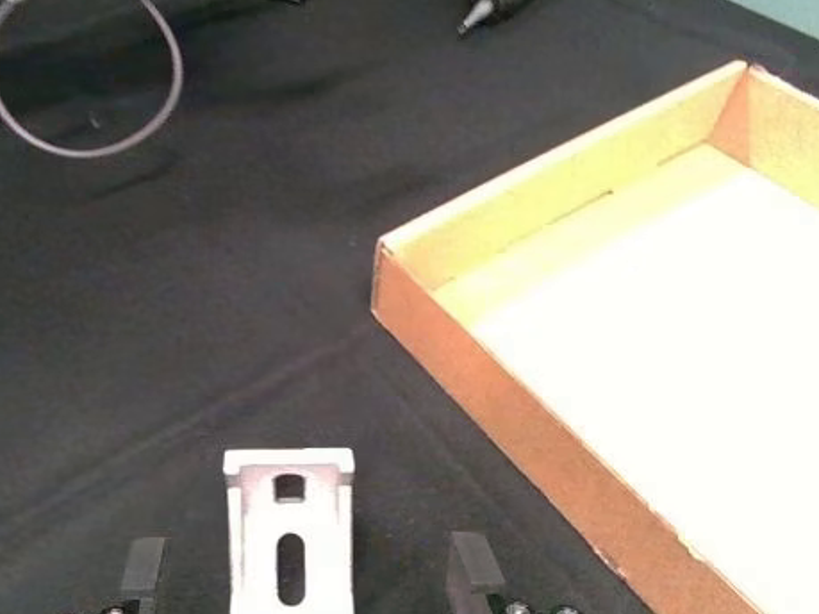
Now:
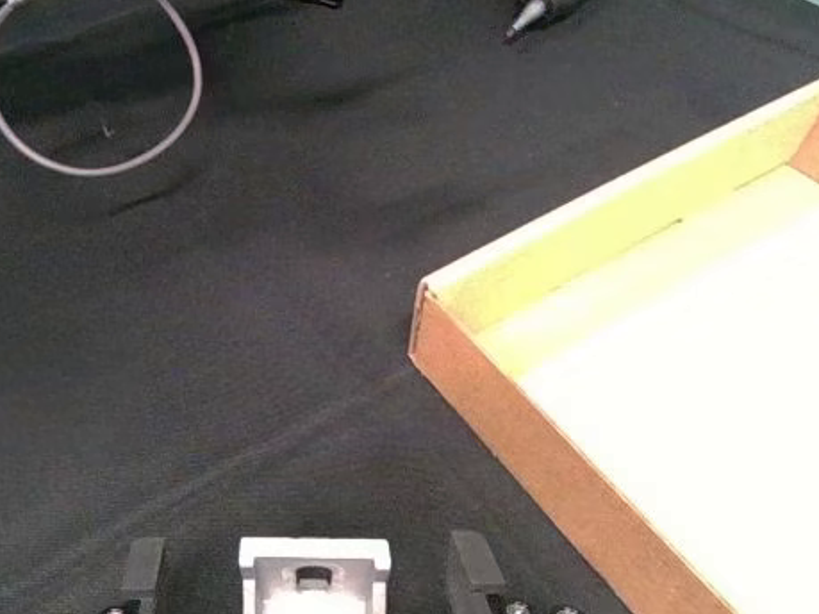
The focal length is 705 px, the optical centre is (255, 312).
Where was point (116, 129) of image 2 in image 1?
[105, 120]
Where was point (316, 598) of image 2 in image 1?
[292, 506]
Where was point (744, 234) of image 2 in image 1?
[667, 202]
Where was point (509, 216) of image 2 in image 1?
[460, 191]
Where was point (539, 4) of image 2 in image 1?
[487, 3]
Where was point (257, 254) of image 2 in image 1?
[235, 227]
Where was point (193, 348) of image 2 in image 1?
[179, 310]
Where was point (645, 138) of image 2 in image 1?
[581, 121]
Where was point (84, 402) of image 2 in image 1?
[82, 358]
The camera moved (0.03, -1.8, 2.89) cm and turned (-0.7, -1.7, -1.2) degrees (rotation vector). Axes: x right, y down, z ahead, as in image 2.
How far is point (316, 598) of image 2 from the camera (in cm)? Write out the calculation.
In image 1: (292, 506)
Lens distortion: small
With the camera's turn undone = (292, 506) rotated by (0.7, 1.7, 1.2) degrees = (309, 498)
Shift in y = 498 - 598 = -100 px
Pixels from centre = 498 - 312 = 186 px
Depth = (focal length * move down - pixels from centre * move ahead) / shift = (705 * (-1.8) - 186 * 2.89) / (-100) = (-1269 - 537.54) / (-100) = -1806.54 / (-100) = 18.1 cm
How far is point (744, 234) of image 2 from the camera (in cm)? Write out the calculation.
In image 1: (667, 202)
Lens distortion: small
With the camera's turn undone = (667, 202) rotated by (0.7, 1.7, 1.2) degrees = (699, 200)
Shift in x = 699 - 744 = -45 px
Pixels from centre = 699 - 255 = 444 px
Depth = (focal length * move right - pixels from centre * move ahead) / shift = (705 * 0.03 - 444 * 2.89) / (-45) = (21.15 - 1283.16) / (-45) = -1262.01 / (-45) = 28.0 cm
